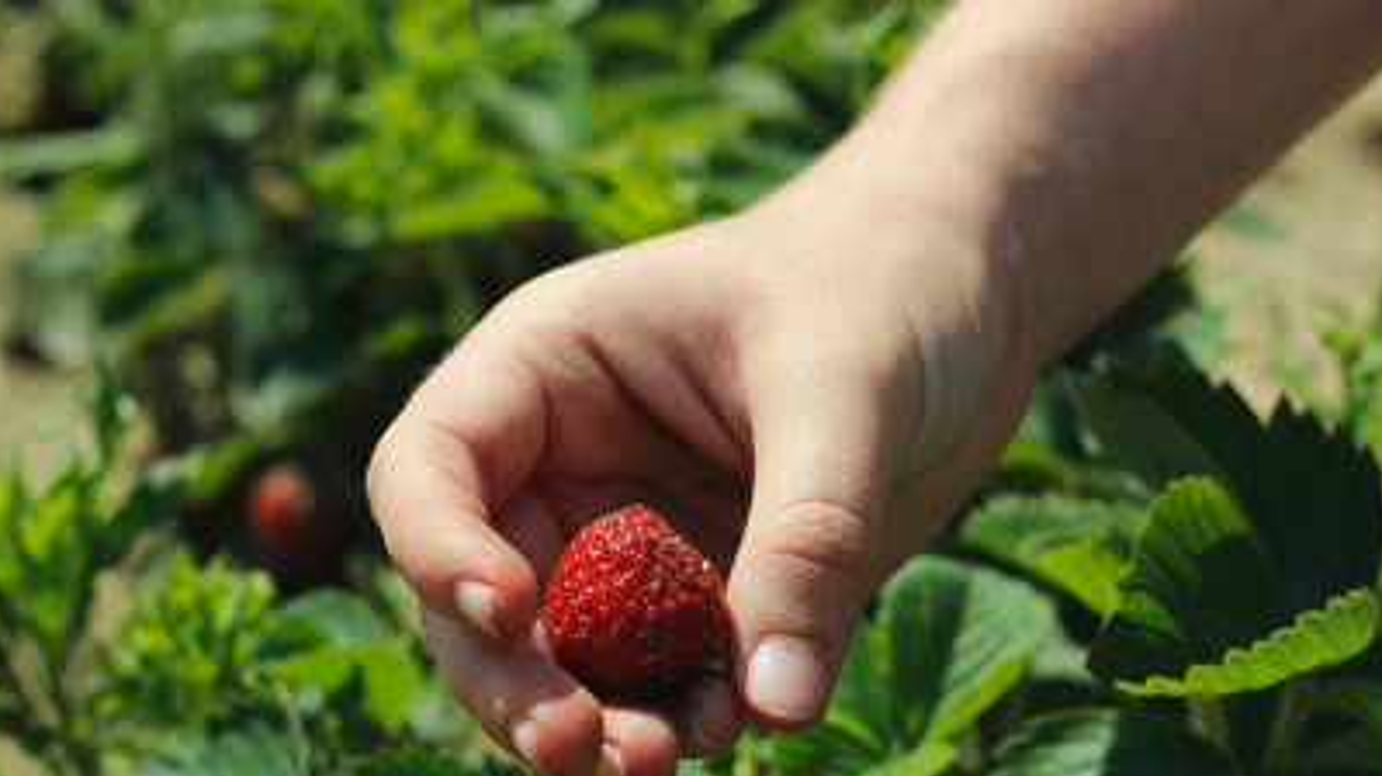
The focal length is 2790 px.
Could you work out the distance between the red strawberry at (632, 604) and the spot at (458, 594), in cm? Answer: I'd say 2.8 centimeters.
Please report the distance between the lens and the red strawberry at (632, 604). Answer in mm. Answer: The red strawberry at (632, 604) sits about 382 millimeters away.
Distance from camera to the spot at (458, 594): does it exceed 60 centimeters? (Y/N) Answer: N.
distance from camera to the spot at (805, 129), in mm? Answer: It's 558 millimeters away.
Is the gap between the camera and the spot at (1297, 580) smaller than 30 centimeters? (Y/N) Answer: N.
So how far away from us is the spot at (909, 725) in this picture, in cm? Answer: The depth is 44.2 centimeters.
